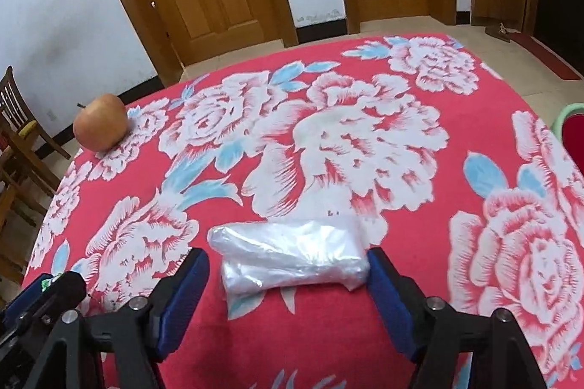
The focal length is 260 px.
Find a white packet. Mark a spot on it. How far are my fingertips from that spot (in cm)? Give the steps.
Where the fingertips would meet: at (287, 255), depth ≈ 12.9 cm
White packet: at (282, 253), depth ≈ 11.1 cm
Forward = object depth - fingertip depth = 11.1 - 12.9 = -1.8 cm
Right of the fingertips ≈ -0.2 cm
Down from the fingertips ≈ -0.6 cm
Straight-line distance = sqrt(forward^2 + right^2 + down^2) = sqrt((-1.8)^2 + (-0.2)^2 + (-0.6)^2) = 1.9 cm
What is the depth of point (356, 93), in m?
0.21
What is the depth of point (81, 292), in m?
0.10
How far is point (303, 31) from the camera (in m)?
1.52
